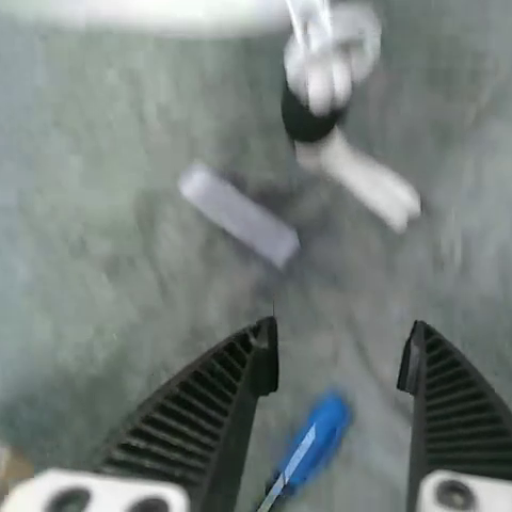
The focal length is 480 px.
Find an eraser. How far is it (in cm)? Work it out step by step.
Location: (238, 217)
Edge pixels: (225, 231), (249, 198)
Size in pixels = sqrt((249 - 225)^2 + (231 - 198)^2) = 41 px
True size ≈ 1.9 cm
Depth = focal length * true size / size in pixels = 480 * 1.9 / 41 = 22.2 cm
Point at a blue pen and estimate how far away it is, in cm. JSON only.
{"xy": [307, 451], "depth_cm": 20.3}
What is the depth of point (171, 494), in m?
0.073
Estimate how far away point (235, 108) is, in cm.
24.5
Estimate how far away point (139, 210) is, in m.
0.241
